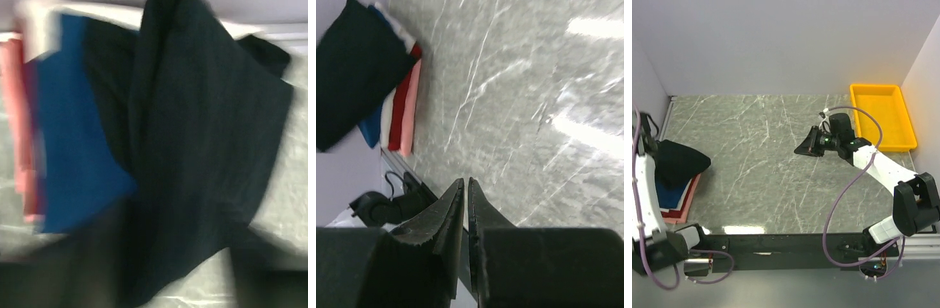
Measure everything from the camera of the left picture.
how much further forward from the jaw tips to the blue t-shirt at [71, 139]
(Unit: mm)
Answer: 94 mm
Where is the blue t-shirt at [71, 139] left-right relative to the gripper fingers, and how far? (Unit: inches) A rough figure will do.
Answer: left by 4 in
